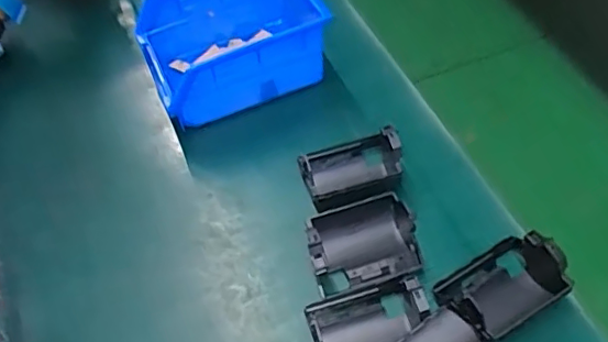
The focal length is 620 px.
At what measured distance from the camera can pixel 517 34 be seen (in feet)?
1.85

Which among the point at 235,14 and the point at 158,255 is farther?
the point at 235,14

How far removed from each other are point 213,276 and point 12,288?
0.481ft

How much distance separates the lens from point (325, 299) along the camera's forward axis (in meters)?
0.40

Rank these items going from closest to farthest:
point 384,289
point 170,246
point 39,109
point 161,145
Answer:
point 384,289, point 170,246, point 161,145, point 39,109

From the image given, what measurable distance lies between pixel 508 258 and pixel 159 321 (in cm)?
23.6

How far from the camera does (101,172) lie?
493mm

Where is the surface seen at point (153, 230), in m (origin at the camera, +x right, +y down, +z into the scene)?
(-0.112, 0.044, 0.452)

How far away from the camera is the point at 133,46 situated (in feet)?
1.95

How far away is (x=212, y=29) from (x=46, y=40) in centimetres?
17.9

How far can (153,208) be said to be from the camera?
46.6 cm

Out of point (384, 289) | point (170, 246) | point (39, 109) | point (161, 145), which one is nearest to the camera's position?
point (384, 289)

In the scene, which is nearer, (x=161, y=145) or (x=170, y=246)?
(x=170, y=246)

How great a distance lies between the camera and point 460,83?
0.51m

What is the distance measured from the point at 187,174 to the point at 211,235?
0.06 metres

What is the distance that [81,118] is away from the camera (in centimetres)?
53.9

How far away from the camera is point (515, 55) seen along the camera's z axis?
54.5 cm

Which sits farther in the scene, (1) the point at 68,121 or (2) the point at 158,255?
(1) the point at 68,121

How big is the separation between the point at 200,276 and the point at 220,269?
1.4cm

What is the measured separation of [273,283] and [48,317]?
15.7 centimetres

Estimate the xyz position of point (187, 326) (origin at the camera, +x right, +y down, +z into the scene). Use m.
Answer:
(-0.078, 0.103, 0.403)

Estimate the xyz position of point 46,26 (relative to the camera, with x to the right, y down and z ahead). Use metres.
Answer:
(-0.253, -0.141, 0.609)

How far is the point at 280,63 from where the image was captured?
0.48 meters
